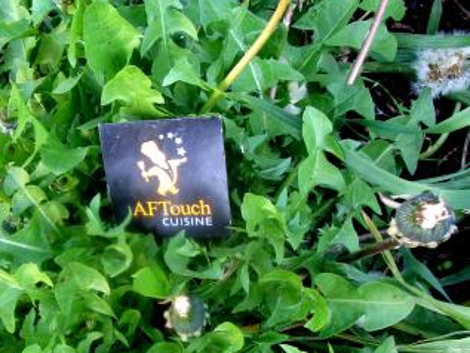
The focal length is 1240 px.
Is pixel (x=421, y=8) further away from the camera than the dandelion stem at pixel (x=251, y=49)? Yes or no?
yes
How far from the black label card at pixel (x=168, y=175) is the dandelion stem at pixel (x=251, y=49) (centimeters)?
The black label card at pixel (x=168, y=175) lies at a distance from the dandelion stem at pixel (x=251, y=49) of about 7.7 cm.
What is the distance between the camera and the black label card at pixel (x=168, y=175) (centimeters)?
The camera is separated from the black label card at pixel (x=168, y=175) by 53.0 cm.
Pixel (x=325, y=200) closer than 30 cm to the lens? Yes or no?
no
